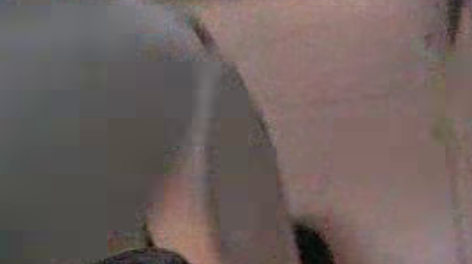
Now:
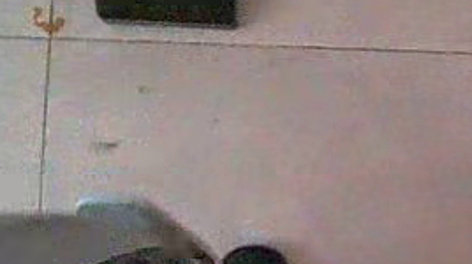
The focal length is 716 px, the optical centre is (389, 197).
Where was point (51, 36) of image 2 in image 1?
out of view
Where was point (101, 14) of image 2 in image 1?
out of view
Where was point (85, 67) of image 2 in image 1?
out of view
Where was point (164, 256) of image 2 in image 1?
on the gripper
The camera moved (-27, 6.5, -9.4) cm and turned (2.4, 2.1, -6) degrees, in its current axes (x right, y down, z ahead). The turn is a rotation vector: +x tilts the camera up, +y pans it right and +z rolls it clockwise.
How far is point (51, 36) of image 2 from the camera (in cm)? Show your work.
Match in image 1: out of view, so can't triangulate
Depth by eye ~ 56.9 cm
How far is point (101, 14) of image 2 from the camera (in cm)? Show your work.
Match in image 1: out of view, so can't triangulate
Depth by eye ~ 56.7 cm
